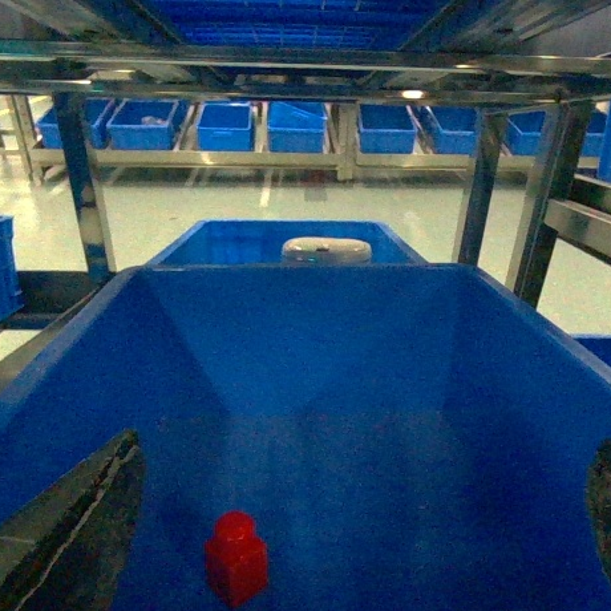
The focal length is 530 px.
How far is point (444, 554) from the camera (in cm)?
40.9
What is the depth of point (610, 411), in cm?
30.4
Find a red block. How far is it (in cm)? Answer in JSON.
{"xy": [238, 558], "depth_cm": 34.1}
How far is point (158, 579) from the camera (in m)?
0.379
